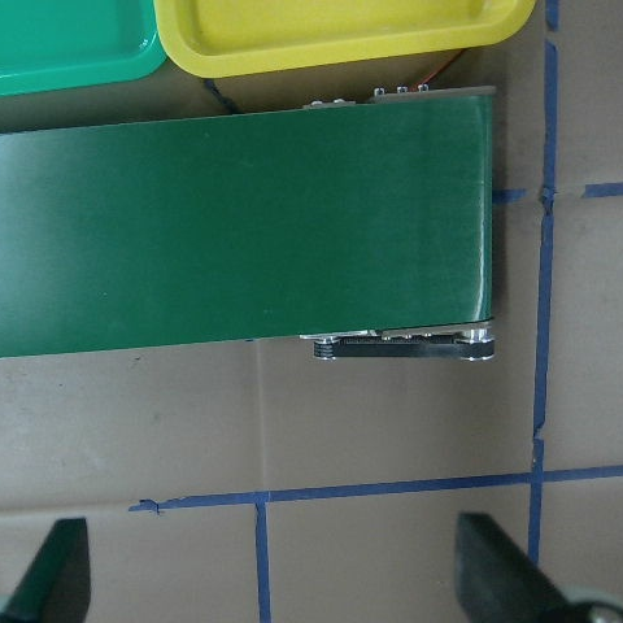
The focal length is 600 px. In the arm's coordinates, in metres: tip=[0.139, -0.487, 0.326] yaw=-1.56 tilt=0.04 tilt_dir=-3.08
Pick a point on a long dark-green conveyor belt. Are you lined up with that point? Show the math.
Long dark-green conveyor belt: pixel (321, 221)
Where the gripper would land: (240, 329)
Gap right in the picture ≈ 0.053 m
Gap up in the picture ≈ 0.084 m
Picture right, in the arm's axes = (cos(yaw), sin(yaw)) = (cos(-1.56), sin(-1.56)) = (0.011, -1.000)
Picture up, in the arm's axes = (-sin(yaw), cos(yaw)) = (1.000, 0.011)
Move = gap right × picture right + gap up × picture up = 0.053 × (0.011, -1.000) + 0.084 × (1.000, 0.011) = (0.085, -0.052) m
Target = tip + move = (0.139, -0.487) + (0.085, -0.052) = (0.224, -0.539) m
Distance to move = √(0.085² + (-0.052)²) = 0.100 m
Lined up (within 0.02 m)? 0.100 ≥ 0.02, so no
